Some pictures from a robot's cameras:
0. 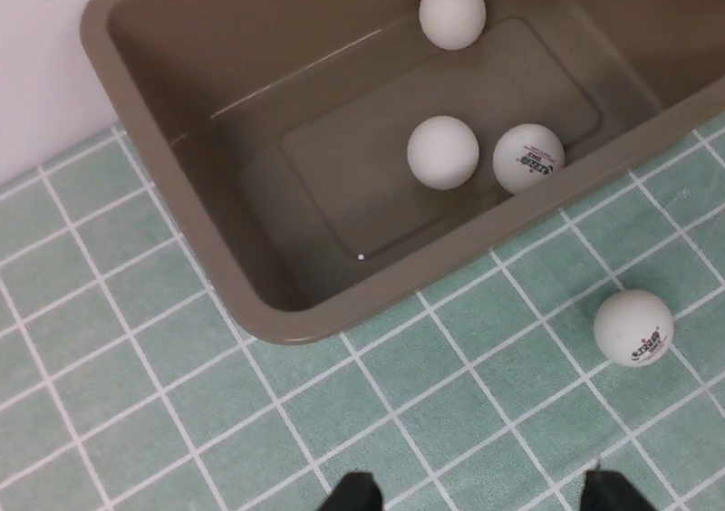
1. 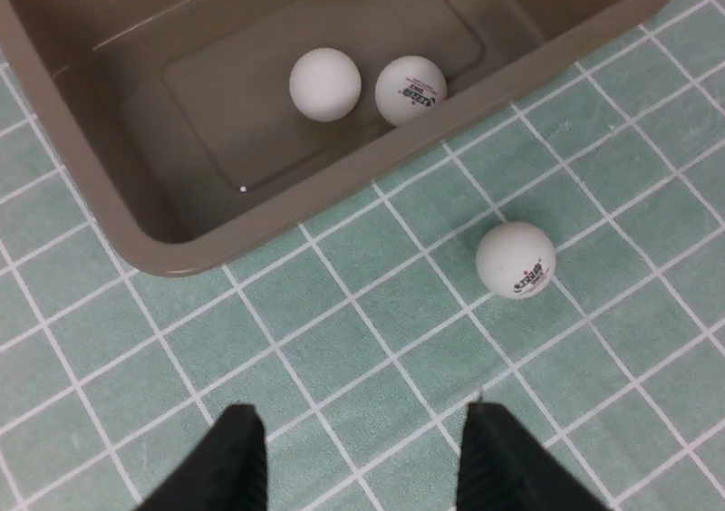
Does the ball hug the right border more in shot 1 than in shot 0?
no
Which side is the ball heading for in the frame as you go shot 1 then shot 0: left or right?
right
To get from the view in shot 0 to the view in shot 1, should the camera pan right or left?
right
